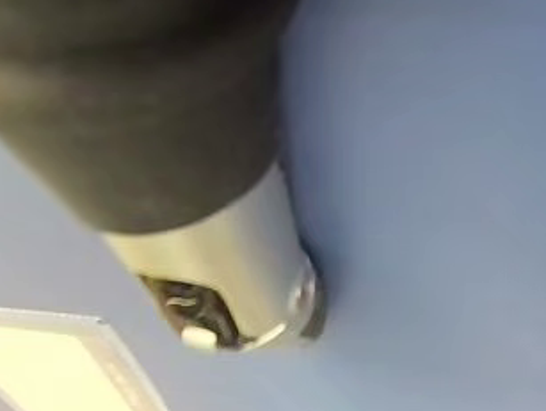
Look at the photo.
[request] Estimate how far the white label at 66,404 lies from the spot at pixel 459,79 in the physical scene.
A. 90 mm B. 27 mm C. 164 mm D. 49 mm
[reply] C
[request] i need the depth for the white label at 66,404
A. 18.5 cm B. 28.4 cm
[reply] A
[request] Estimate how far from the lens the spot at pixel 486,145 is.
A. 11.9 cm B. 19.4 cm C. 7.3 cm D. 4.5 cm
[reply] C
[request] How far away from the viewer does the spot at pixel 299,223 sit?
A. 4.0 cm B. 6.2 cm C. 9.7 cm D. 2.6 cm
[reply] C
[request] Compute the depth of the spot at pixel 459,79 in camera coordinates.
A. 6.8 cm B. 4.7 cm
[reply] A
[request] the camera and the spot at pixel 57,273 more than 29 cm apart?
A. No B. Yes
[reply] A
